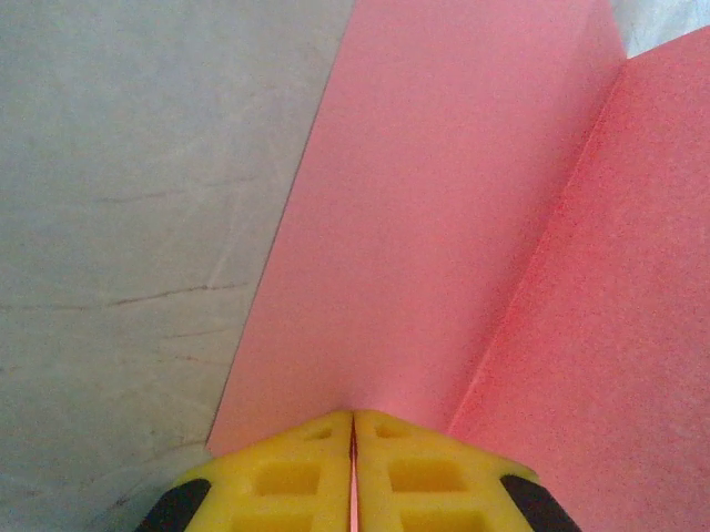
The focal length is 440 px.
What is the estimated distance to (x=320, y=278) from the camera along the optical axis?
67 millimetres

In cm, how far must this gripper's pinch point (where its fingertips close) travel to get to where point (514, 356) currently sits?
5.4

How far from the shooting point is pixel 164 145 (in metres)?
0.043

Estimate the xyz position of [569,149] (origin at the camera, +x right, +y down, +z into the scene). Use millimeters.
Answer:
(57, -30, 111)

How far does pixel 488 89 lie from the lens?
0.250 feet

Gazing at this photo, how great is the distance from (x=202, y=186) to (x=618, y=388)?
0.096 metres

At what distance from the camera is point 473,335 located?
117mm

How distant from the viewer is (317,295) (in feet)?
0.223

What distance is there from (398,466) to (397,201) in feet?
0.141

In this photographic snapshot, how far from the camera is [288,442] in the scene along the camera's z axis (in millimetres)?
74

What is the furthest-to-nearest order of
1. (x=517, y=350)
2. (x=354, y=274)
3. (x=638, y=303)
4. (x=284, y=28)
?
(x=517, y=350)
(x=638, y=303)
(x=354, y=274)
(x=284, y=28)

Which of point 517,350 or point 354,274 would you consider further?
point 517,350

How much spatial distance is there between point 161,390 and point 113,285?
0.69 inches

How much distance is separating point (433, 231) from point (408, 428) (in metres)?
0.037

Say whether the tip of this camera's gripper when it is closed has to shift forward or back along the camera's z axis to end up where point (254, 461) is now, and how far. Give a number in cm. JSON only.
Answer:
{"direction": "back", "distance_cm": 2.4}

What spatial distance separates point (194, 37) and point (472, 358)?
107 millimetres

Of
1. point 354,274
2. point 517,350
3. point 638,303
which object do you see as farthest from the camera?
point 517,350

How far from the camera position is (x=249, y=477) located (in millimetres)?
65

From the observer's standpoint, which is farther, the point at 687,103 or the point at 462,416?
the point at 462,416

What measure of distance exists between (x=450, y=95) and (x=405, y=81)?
0.037ft

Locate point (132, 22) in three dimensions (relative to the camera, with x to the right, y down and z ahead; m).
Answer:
(-0.019, -0.021, 0.037)

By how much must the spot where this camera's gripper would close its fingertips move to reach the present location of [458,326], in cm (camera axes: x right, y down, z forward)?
(2.7, -2.0, 1.7)

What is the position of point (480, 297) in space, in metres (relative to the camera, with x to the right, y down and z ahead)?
(0.034, 0.008, 0.112)

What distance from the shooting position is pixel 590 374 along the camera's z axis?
0.333ft

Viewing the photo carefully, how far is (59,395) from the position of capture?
0.153 ft

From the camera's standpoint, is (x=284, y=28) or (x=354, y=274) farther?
(x=354, y=274)

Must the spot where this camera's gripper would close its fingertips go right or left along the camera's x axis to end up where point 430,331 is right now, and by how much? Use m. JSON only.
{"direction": "right", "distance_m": 0.018}
